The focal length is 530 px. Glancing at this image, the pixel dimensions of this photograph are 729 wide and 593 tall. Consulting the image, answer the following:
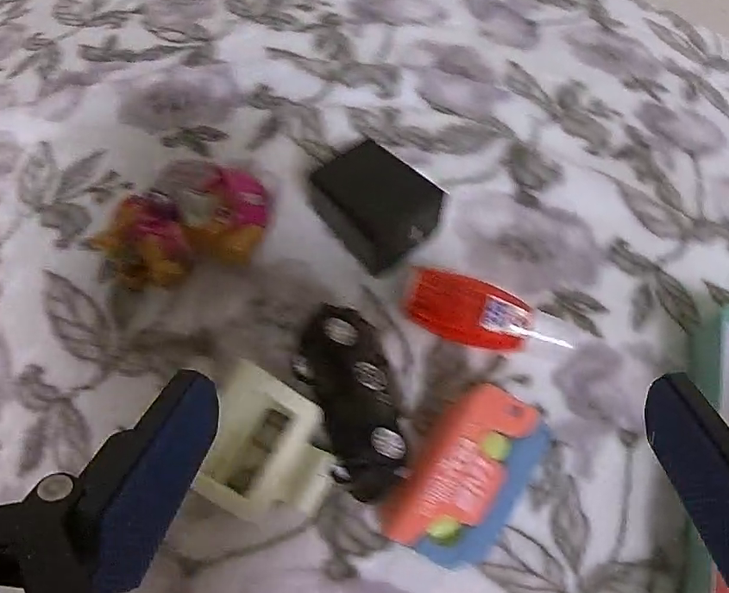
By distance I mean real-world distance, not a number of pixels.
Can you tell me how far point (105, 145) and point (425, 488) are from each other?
24.0 centimetres

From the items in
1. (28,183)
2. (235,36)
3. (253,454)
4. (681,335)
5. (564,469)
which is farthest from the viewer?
(235,36)

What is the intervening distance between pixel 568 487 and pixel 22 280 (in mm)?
270

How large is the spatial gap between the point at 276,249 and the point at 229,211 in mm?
34

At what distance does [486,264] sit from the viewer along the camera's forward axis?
24.3cm

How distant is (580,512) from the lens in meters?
0.194

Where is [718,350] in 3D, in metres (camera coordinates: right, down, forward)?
(0.152, 0.029, 0.194)

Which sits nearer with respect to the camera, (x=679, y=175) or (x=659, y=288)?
(x=659, y=288)

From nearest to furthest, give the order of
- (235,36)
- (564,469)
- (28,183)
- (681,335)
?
1. (564,469)
2. (681,335)
3. (28,183)
4. (235,36)

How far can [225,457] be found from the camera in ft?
0.583

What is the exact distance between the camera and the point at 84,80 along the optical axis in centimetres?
28.9

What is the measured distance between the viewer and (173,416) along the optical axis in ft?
0.313

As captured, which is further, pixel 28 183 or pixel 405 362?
pixel 28 183

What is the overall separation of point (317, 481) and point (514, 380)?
9.5 centimetres

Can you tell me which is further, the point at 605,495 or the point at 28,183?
the point at 28,183

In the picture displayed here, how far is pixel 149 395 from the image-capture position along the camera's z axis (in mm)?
210

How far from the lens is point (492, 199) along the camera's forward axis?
0.258 metres

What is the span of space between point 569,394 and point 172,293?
0.596ft

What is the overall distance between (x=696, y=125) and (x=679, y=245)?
0.111 metres

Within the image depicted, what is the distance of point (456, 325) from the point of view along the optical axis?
0.701ft

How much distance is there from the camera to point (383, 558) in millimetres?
187

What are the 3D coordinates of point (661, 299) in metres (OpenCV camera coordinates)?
(0.148, 0.005, 0.237)

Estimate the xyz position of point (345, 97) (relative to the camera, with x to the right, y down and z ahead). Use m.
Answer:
(-0.012, -0.111, 0.283)
